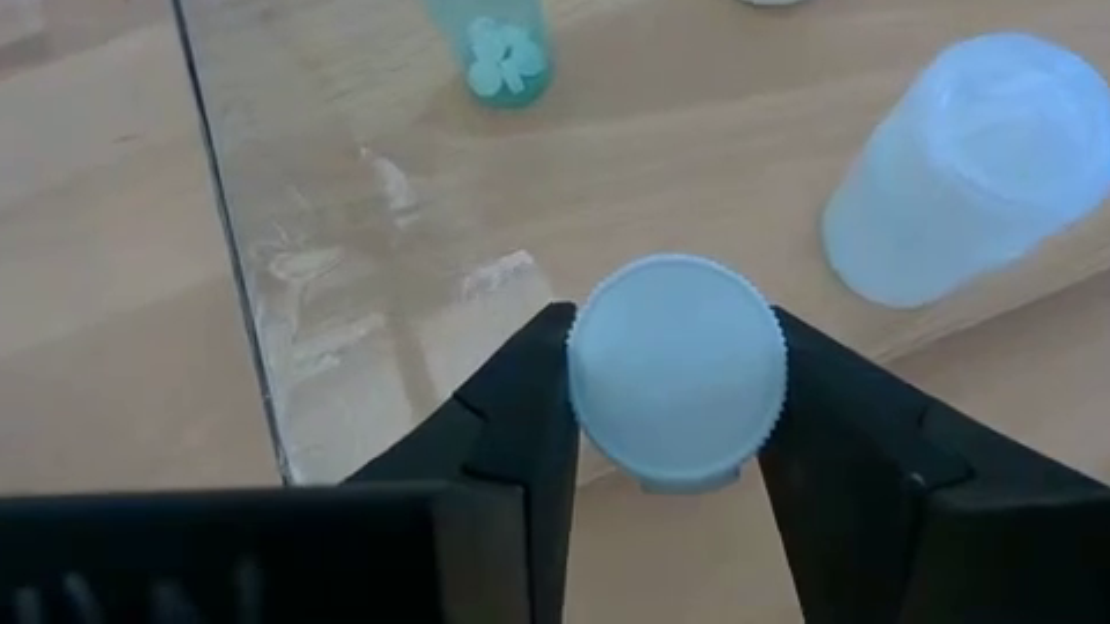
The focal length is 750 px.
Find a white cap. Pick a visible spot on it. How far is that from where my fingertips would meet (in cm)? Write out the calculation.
Where the fingertips would meet: at (666, 345), depth ≈ 11.0 cm
White cap: at (674, 333), depth ≈ 8.8 cm
Ahead = object depth - fingertip depth = 8.8 - 11.0 = -2.2 cm
Right of the fingertips ≈ -0.1 cm
Down from the fingertips ≈ -0.5 cm
Straight-line distance = sqrt(ahead^2 + right^2 + down^2) = sqrt((-2.2)^2 + (-0.1)^2 + (-0.5)^2) = 2.3 cm
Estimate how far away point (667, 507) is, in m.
0.194
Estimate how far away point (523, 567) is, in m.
0.064
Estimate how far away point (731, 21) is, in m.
0.187
